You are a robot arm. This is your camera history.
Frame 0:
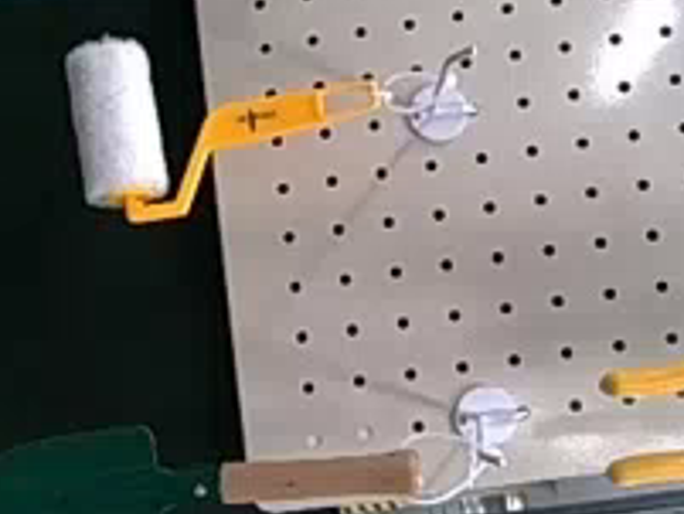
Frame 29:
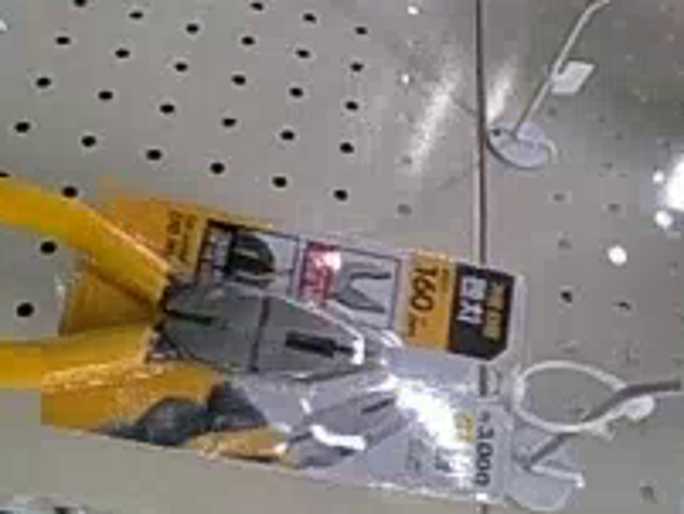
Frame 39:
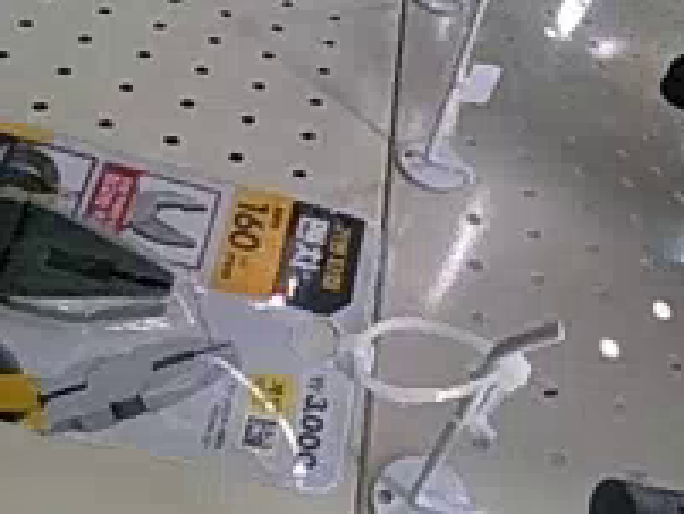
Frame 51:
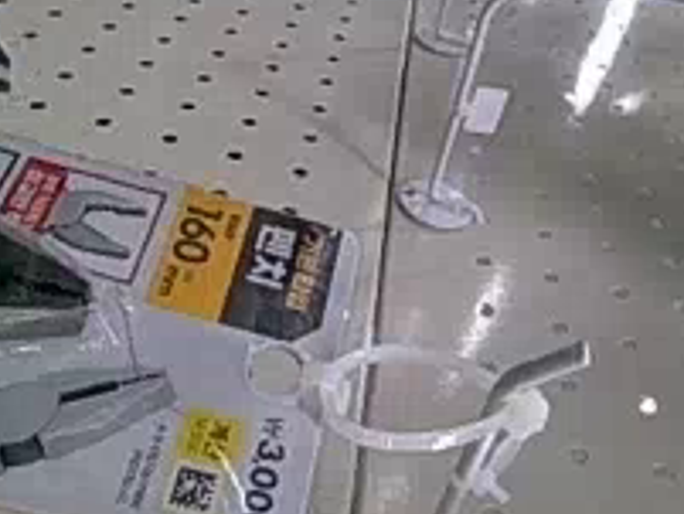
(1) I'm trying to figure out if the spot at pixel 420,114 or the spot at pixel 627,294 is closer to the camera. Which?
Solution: the spot at pixel 627,294
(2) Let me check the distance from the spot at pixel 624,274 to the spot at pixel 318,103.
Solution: roughly 16.4 cm
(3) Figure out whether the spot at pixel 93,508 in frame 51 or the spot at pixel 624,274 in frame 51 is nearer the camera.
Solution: the spot at pixel 93,508 in frame 51
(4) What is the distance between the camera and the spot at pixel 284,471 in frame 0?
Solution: roughly 32.2 cm
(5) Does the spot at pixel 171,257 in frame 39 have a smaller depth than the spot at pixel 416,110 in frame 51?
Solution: yes
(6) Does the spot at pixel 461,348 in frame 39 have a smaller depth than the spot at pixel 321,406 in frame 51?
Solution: no
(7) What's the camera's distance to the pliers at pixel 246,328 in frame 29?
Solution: roughly 19.8 cm
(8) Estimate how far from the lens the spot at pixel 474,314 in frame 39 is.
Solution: roughly 29.6 cm
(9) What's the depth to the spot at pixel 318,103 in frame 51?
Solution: roughly 36.5 cm
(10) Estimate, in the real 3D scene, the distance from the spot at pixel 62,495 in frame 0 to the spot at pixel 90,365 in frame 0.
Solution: roughly 11.5 cm
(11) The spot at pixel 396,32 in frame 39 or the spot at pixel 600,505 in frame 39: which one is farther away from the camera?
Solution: the spot at pixel 396,32 in frame 39
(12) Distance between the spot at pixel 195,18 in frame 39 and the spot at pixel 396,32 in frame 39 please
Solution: roughly 11.8 cm
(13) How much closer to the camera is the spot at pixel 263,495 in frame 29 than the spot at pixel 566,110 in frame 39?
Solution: 15.8 cm
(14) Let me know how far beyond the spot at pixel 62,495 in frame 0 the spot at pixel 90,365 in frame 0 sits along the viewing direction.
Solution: roughly 10.4 cm
